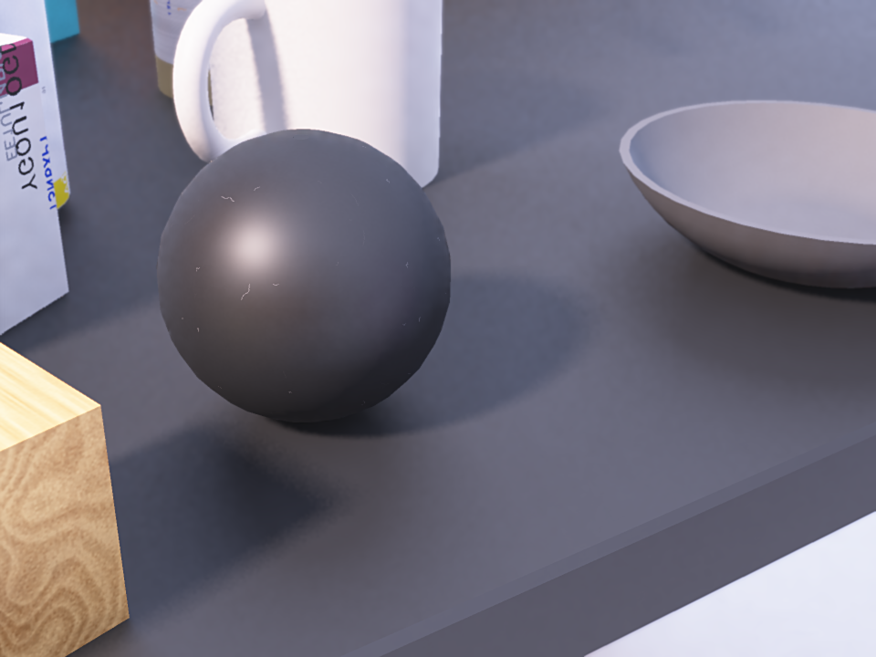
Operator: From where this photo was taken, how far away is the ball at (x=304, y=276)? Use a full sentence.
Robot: The camera depth at the ball at (x=304, y=276) is 24 centimetres.
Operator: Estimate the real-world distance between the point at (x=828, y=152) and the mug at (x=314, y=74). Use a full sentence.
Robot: A straight line from the point at (x=828, y=152) to the mug at (x=314, y=74) would be 18 centimetres long.
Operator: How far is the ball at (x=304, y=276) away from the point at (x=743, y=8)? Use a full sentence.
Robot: The straight-line distance between the ball at (x=304, y=276) and the point at (x=743, y=8) is 50 centimetres.
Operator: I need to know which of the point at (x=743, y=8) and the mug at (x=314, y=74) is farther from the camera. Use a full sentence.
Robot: Of the pair the point at (x=743, y=8) and the mug at (x=314, y=74), the one farther out is the point at (x=743, y=8).
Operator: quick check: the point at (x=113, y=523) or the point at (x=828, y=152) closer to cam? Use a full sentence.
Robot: Between the point at (x=113, y=523) and the point at (x=828, y=152), the one closer to the camera is the point at (x=113, y=523).
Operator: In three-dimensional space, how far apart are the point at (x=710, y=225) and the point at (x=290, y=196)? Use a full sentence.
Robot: As the crow flies, the point at (x=710, y=225) to the point at (x=290, y=196) is 13 centimetres.
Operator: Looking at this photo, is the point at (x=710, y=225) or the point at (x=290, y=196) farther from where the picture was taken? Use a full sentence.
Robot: Out of the point at (x=710, y=225) and the point at (x=290, y=196), the one further from the camera is the point at (x=710, y=225).
